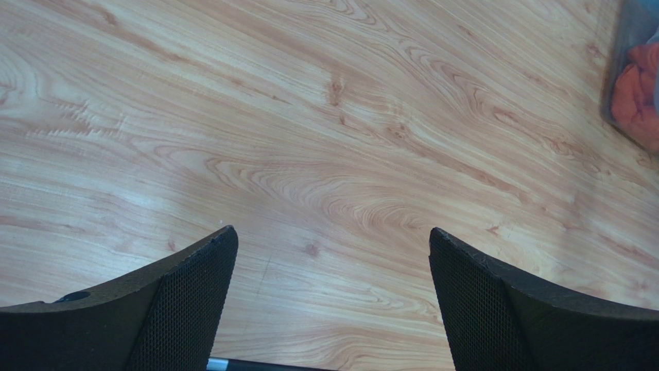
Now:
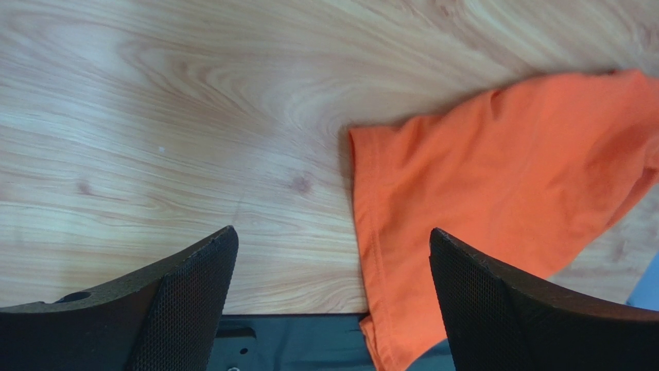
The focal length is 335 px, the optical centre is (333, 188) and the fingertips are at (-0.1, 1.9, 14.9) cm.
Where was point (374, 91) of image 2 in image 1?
[358, 185]
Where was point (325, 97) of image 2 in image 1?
[325, 189]
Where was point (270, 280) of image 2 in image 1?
[289, 331]
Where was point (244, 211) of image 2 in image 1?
[271, 269]
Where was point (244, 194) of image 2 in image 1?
[271, 255]
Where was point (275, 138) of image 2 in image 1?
[293, 216]
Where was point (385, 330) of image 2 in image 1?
out of view
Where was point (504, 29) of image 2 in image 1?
[442, 144]
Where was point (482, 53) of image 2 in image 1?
[430, 159]
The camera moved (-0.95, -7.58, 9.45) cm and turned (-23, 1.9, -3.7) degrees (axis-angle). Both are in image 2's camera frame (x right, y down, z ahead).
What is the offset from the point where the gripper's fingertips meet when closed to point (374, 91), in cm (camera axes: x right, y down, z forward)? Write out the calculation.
Same point in image 1: (358, 185)
Lens distortion: small
With the camera's turn undone = (358, 185) rotated by (23, -1.9, 3.7) degrees = (353, 44)
Disparity in y = 44 - 91 = -47 px
Pixels from centre = 44 - 188 = -144 px
Depth = (focal length · move down - pixels from centre · move ahead) / disparity = (335 · (-7.58) - (-144) · 9.45) / (-47) = (-2539.3 - (-1360.8)) / (-47) = -1178.5 / (-47) = 25.1 cm
Right of the camera = (x - centre x) · depth / focal length = (374 - 333) · 25.1 / 335 = 3.1 cm
Down from the camera = (y - centre y) · depth / focal length = (91 - 188) · 25.1 / 335 = -7.3 cm
Offset = (right, down, depth) - fingertips = (3.1, -7.3, 25.1) - (-0.1, 1.9, 14.9) = (3.2, -9.2, 10.2) cm
Between the fingers? no
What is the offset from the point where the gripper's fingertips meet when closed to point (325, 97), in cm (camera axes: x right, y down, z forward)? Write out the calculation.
Same point in image 1: (325, 189)
Lens distortion: small
With the camera's turn undone = (325, 189) rotated by (23, -1.9, 3.7) degrees = (317, 46)
Disparity in y = 46 - 97 = -51 px
Pixels from centre = 46 - 188 = -142 px
Depth = (focal length · move down - pixels from centre · move ahead) / disparity = (335 · (-7.58) - (-142) · 9.45) / (-51) = (-2539.3 - (-1341.9)) / (-51) = -1197.4 / (-51) = 23.5 cm
Right of the camera = (x - centre x) · depth / focal length = (325 - 333) · 23.5 / 335 = -0.6 cm
Down from the camera = (y - centre y) · depth / focal length = (97 - 188) · 23.5 / 335 = -6.4 cm
Offset = (right, down, depth) - fingertips = (-0.6, -6.4, 23.5) - (-0.1, 1.9, 14.9) = (-0.5, -8.3, 8.6) cm
Between the fingers? no
